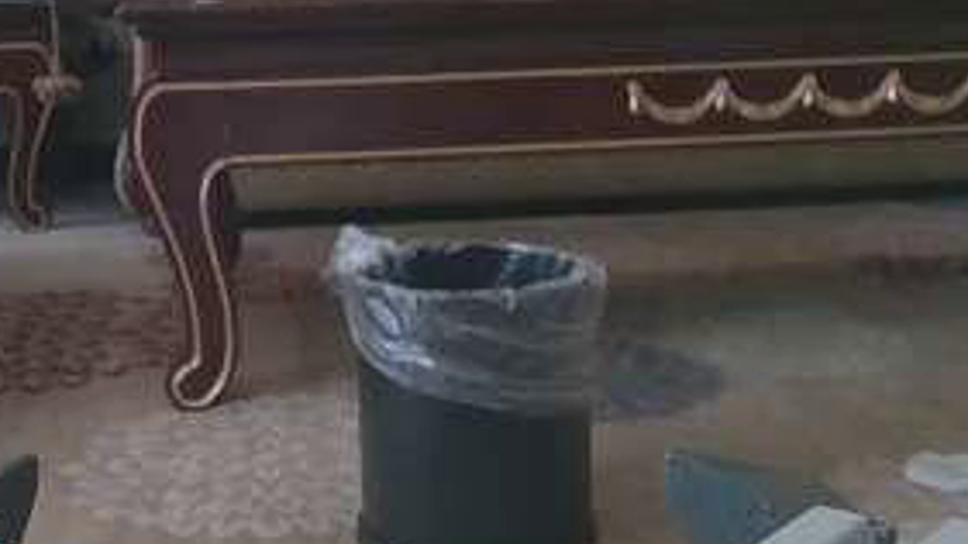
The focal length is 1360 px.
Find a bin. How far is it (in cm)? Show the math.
Position in the image: (477, 404)
Endpoints: (361, 402), (595, 411)
Span in the image = √((595 − 361)² + (411 − 402)²) = 234 px
True span ≈ 20.9 cm
Depth = focal length × true span ÷ span in the image = 1360 × 20.9 ÷ 234 = 121.5 cm
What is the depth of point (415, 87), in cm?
165.7
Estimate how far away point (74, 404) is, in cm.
174.1
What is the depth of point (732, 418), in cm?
158.7
